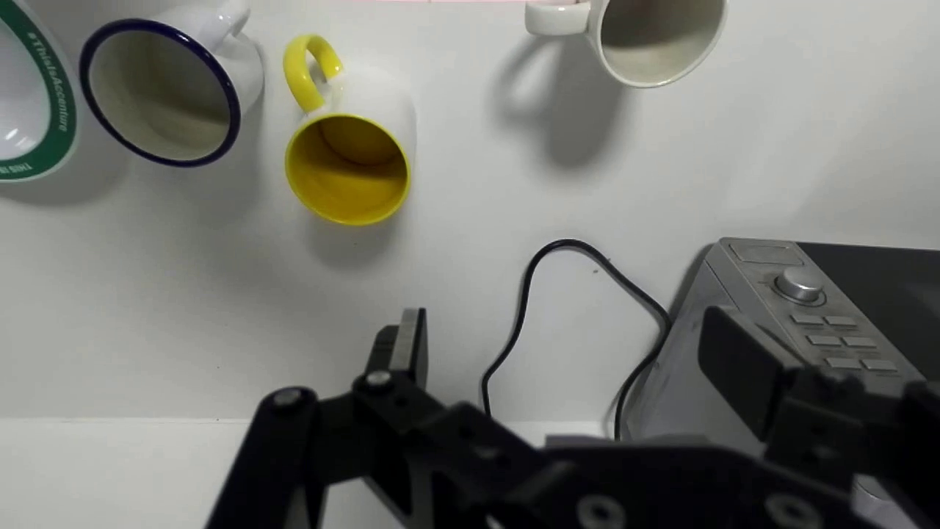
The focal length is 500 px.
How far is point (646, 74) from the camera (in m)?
0.304
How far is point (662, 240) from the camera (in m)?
0.494
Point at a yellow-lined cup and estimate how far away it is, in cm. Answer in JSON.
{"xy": [350, 148], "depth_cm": 41.0}
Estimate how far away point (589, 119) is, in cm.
41.6
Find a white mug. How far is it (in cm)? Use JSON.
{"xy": [171, 68], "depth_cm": 36.9}
